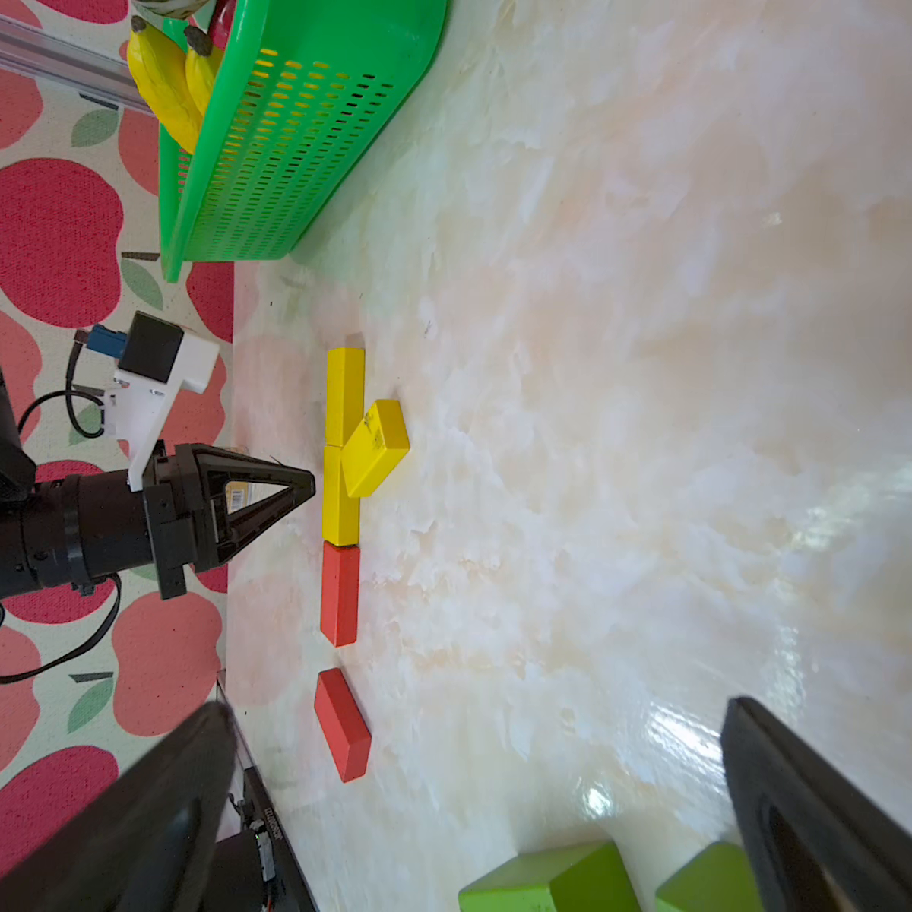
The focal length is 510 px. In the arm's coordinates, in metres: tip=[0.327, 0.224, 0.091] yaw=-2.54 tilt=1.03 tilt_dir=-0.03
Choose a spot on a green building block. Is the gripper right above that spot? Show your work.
Green building block: pixel (577, 878)
Spot straight below the gripper: (705, 651)
Gap right in the picture ≈ -0.034 m
Gap up in the picture ≈ -0.069 m
Picture right, in the arm's axes = (cos(yaw), sin(yaw)) = (cos(-2.54), sin(-2.54)) = (-0.824, -0.566)
Picture up, in the arm's axes = (-sin(yaw), cos(yaw)) = (0.566, -0.824)
Move = gap right · picture right + gap up · picture up = -0.034 · (-0.824, -0.566) + (-0.069) · (0.566, -0.824) = (-0.011, 0.076) m
Target = tip + move = (0.327, 0.224) + (-0.011, 0.076) = (0.316, 0.300) m
Length of the move = √((-0.011)² + 0.076²) = 0.077 m
Lined up (within 0.02 m)? 0.077 ≥ 0.02, so no
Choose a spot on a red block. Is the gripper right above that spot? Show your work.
Red block: pixel (343, 726)
Spot straight below the gripper: (705, 651)
Gap right in the picture ≈ -0.238 m
Gap up in the picture ≈ -0.101 m
Picture right, in the arm's axes = (cos(yaw), sin(yaw)) = (cos(-2.54), sin(-2.54)) = (-0.824, -0.566)
Picture up, in the arm's axes = (-sin(yaw), cos(yaw)) = (0.566, -0.824)
Move = gap right · picture right + gap up · picture up = -0.238 · (-0.824, -0.566) + (-0.101) · (0.566, -0.824) = (0.139, 0.218) m
Target = tip + move = (0.327, 0.224) + (0.139, 0.218) = (0.466, 0.442) m
Length of the move = √(0.139² + 0.218²) = 0.259 m
Lined up (within 0.02 m)? 0.259 ≥ 0.02, so no
